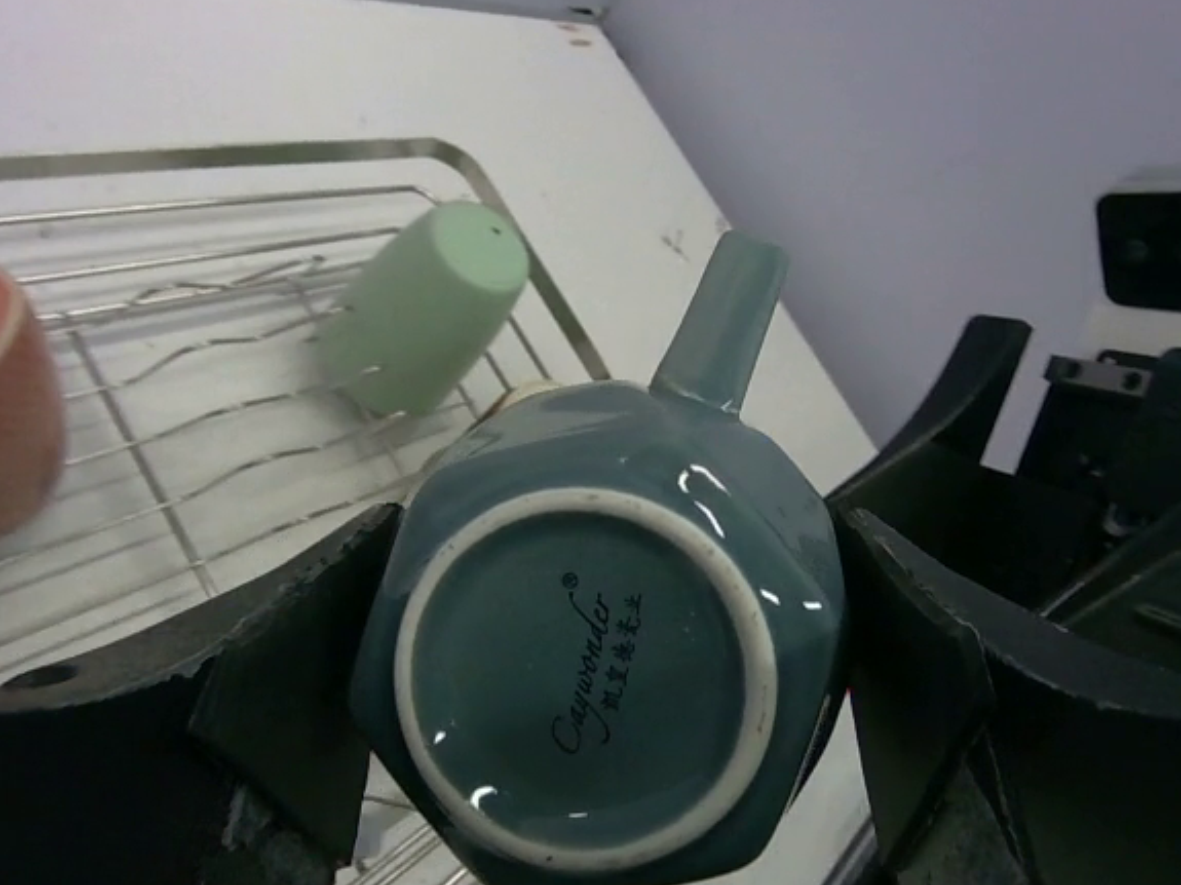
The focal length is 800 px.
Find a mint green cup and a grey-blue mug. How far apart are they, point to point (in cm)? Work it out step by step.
Mint green cup: pixel (420, 302), depth ≈ 36.6 cm
Grey-blue mug: pixel (598, 651), depth ≈ 10.1 cm
Difference across the image ≈ 13.5 cm
Depth difference = 36.6 - 10.1 = 26.5 cm
Total distance = √(difference across the image² + depth difference²) = √(13.5² + 26.5²) = 29.7 cm
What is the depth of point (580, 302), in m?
0.597
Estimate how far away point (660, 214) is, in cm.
71.8
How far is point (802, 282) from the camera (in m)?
0.814
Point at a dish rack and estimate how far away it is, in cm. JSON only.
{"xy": [198, 157], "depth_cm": 33.2}
